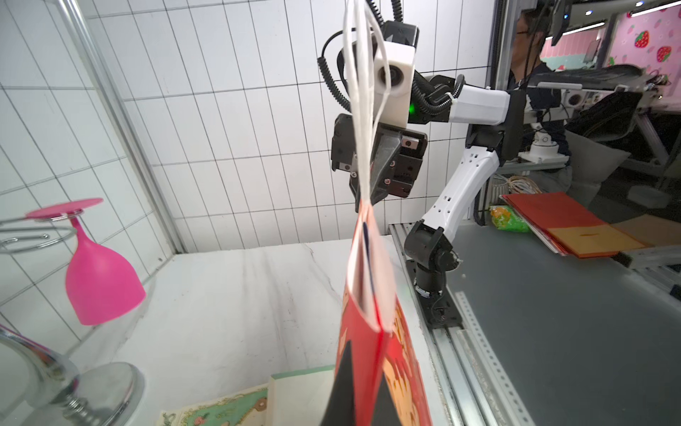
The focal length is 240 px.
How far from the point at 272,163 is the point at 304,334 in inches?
17.85

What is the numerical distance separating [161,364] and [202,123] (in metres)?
0.537

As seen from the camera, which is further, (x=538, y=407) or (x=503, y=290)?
(x=503, y=290)

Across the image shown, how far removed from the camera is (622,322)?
16.95 inches

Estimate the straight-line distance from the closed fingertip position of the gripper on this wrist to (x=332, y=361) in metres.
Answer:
0.374

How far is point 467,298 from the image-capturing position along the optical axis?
51.3 centimetres

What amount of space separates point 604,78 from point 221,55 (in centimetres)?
85.2

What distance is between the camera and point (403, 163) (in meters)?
0.272

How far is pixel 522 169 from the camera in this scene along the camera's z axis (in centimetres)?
111.8

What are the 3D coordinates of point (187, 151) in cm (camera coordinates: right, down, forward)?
(-47.1, -16.8, 67.9)

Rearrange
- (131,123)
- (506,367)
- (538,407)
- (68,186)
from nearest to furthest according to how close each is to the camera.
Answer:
(538,407) < (506,367) < (68,186) < (131,123)

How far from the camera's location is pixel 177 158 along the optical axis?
0.688 metres

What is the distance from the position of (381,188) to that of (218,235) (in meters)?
0.723

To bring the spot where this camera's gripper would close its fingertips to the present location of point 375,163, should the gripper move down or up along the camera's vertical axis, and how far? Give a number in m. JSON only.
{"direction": "up", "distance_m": 0.096}

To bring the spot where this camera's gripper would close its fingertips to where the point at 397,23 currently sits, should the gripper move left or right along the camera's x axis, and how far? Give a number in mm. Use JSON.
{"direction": "right", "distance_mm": 36}

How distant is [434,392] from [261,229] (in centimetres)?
63.5

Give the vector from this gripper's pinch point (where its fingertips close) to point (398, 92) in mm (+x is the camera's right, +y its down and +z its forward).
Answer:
(42, -155, 124)

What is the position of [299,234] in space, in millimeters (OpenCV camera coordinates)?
(-176, 64, 801)

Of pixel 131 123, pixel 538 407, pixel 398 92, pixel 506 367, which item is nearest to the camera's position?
pixel 398 92

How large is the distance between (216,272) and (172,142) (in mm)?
362

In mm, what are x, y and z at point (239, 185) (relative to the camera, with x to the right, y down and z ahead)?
(-345, -80, 727)

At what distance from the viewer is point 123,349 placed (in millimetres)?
469

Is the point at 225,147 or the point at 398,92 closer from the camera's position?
the point at 398,92

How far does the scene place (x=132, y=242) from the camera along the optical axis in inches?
25.42

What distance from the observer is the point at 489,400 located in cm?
34.5

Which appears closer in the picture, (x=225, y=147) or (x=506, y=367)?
(x=506, y=367)

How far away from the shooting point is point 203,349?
455 mm
